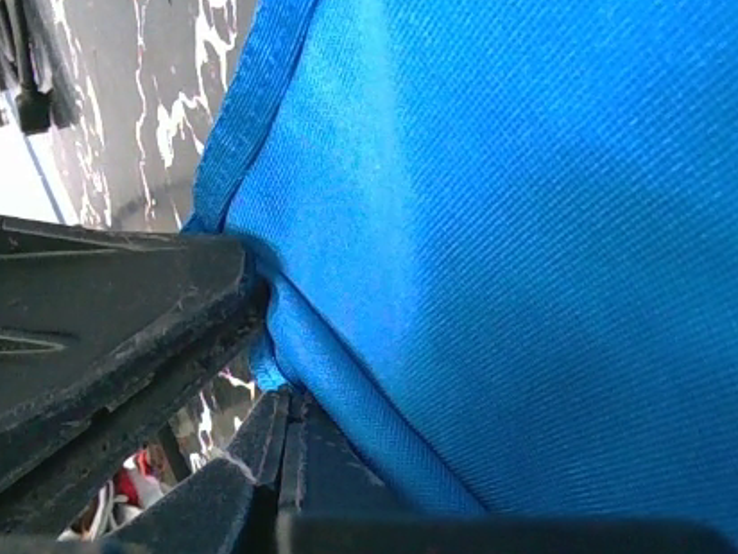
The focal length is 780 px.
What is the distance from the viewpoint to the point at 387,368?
0.120 m

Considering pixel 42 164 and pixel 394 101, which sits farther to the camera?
pixel 42 164

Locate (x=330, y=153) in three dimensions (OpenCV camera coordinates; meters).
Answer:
(-0.006, -0.018, 0.115)

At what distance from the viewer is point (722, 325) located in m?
0.068

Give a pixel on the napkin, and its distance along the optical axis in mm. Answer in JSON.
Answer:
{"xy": [681, 199], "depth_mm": 67}

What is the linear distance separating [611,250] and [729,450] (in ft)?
0.070

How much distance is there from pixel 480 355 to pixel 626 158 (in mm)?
36

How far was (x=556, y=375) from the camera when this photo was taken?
0.089 meters

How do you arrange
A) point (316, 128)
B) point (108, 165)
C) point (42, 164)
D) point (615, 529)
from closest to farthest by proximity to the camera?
point (615, 529), point (316, 128), point (108, 165), point (42, 164)

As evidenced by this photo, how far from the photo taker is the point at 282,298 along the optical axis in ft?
0.473

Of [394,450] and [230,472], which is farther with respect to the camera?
[394,450]

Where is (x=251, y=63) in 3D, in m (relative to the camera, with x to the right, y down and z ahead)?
(-0.018, -0.032, 0.119)

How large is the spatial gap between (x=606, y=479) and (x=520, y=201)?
0.107ft

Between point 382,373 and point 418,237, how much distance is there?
0.029 m

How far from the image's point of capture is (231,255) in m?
0.141

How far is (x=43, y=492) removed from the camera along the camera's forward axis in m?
0.133

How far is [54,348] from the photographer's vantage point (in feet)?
0.429

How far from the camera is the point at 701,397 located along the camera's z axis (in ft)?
0.239
